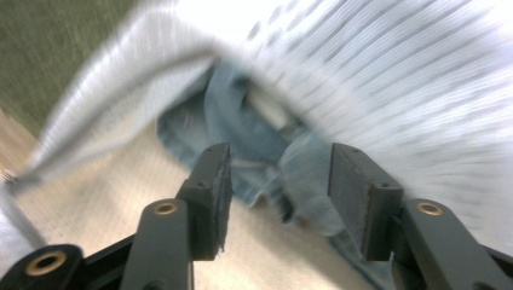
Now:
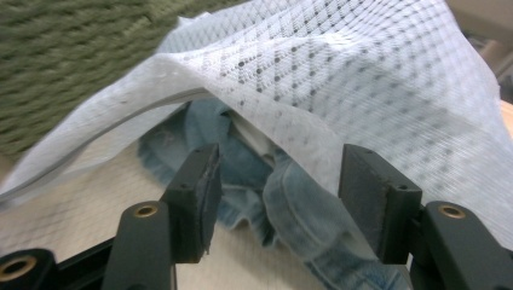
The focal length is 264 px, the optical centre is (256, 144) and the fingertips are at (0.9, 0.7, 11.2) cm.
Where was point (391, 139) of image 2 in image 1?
[405, 86]
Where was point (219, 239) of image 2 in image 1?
[239, 218]
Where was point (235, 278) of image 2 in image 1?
[255, 257]
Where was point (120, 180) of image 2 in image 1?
[143, 161]
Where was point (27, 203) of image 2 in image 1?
[57, 180]
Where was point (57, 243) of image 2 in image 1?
[86, 219]
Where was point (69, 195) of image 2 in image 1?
[95, 173]
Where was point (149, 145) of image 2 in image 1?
[169, 124]
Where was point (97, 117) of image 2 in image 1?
[102, 85]
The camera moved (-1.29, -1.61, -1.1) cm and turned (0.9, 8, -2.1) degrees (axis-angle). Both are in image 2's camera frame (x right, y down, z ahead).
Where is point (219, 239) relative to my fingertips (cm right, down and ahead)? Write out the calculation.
In image 1: (239, 218)
Lens distortion: small
Without the rotation = (239, 218) rotated by (-0.9, -8, 2.1) degrees = (198, 223)
Parallax in x = 198 − 219 = -21 px
Pixels from centre = 198 − 256 = -58 px
Depth = (focal length × move right − pixels from centre × move ahead) / parallax = (264 × (-1.29) − (-58) × (-1.1)) / (-21) = (-340.56 − 63.8) / (-21) = -404.36 / (-21) = 19.3 cm
Right of the camera = (x − centre x) × depth / focal length = (219 − 256) × 19.3 / 264 = -2.7 cm
Down from the camera = (y − centre y) × depth / focal length = (239 − 144) × 19.3 / 264 = 6.9 cm
From the fingertips = (right, down, depth) − fingertips = (-2.7, 6.9, 19.3) − (0.9, 0.7, 11.2) = (-3.6, 6.2, 8.1) cm
Would the fingertips close on that exact spot? no
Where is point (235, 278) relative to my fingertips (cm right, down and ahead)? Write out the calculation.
In image 1: (255, 257)
Lens distortion: small
Without the rotation = (255, 257) rotated by (-0.9, -8, 2.1) degrees = (213, 262)
Parallax in x = 213 − 235 = -22 px
Pixels from centre = 213 − 256 = -43 px
Depth = (focal length × move right − pixels from centre × move ahead) / parallax = (264 × (-1.29) − (-43) × (-1.1)) / (-22) = (-340.56 − 47.3) / (-22) = -387.86 / (-22) = 17.6 cm
Right of the camera = (x − centre x) × depth / focal length = (235 − 256) × 17.6 / 264 = -1.4 cm
Down from the camera = (y − centre y) × depth / focal length = (278 − 144) × 17.6 / 264 = 8.9 cm
From the fingertips = (right, down, depth) − fingertips = (-1.4, 8.9, 17.6) − (0.9, 0.7, 11.2) = (-2.3, 8.2, 6.4) cm
Would the fingertips close on that exact spot? no
